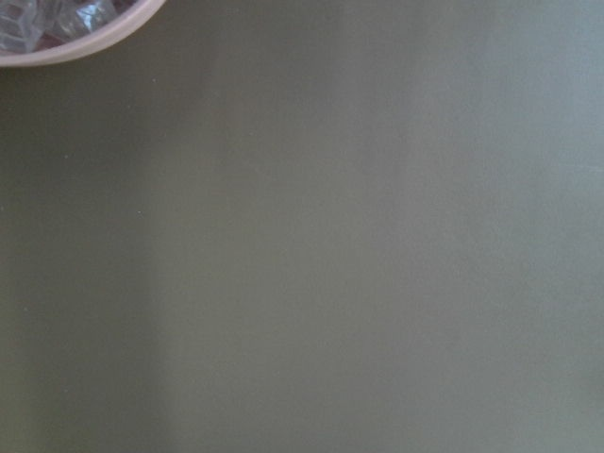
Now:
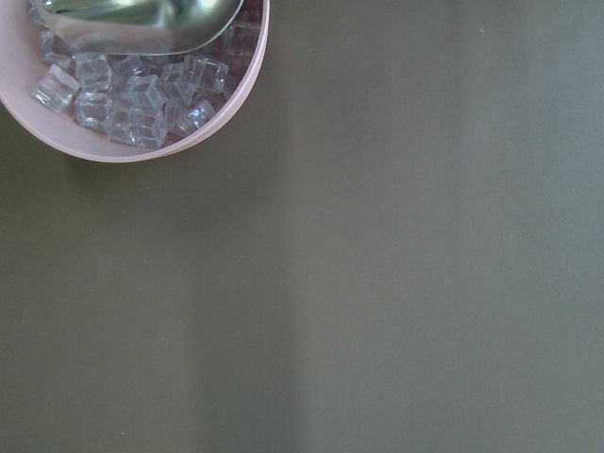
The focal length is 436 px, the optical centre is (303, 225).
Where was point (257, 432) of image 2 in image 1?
[149, 398]
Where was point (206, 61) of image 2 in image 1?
out of view
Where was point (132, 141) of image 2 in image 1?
out of view
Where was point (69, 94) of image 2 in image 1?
out of view
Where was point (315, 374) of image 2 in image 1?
[219, 330]
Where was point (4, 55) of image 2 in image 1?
out of view
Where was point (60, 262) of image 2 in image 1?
out of view
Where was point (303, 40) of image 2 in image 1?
out of view
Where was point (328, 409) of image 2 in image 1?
[234, 368]
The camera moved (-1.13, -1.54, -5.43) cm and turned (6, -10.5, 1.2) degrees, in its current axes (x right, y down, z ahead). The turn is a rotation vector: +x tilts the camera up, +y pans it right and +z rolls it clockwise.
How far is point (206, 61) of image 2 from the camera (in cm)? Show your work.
In image 1: out of view, so can't triangulate
Depth: about 30.7 cm
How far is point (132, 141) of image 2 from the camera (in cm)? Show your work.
In image 1: out of view, so can't triangulate
Depth: about 33.2 cm
